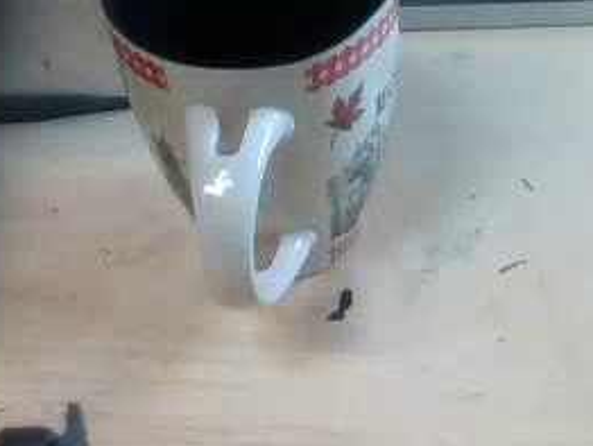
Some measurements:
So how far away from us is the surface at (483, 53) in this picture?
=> 51.0 centimetres
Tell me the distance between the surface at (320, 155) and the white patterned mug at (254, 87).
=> 3.3 centimetres
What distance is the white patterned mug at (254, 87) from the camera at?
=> 35.8 centimetres
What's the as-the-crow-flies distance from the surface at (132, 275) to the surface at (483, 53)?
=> 15.8 centimetres
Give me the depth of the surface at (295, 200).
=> 39.1 centimetres
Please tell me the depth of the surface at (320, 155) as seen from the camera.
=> 38.1 centimetres
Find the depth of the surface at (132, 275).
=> 44.8 centimetres
